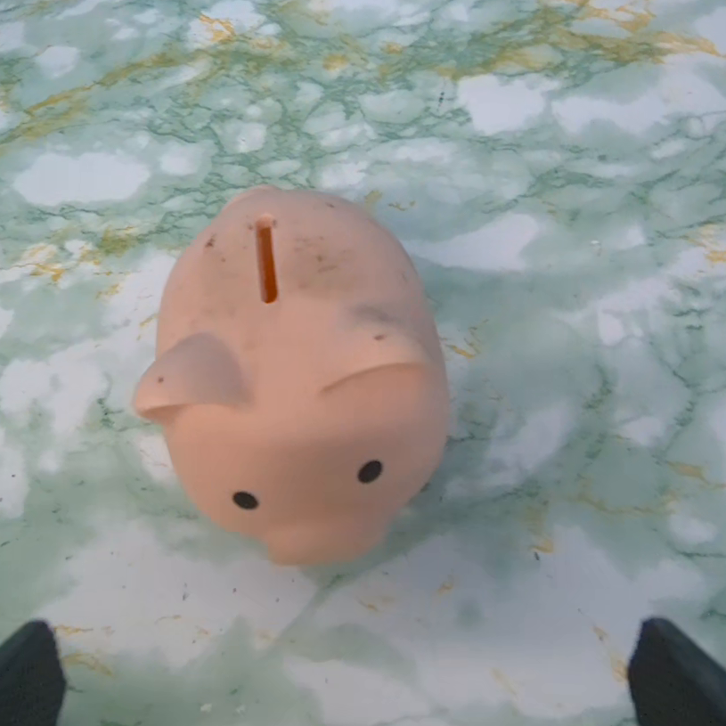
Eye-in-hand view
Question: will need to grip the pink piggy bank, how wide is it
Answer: 10.3cm

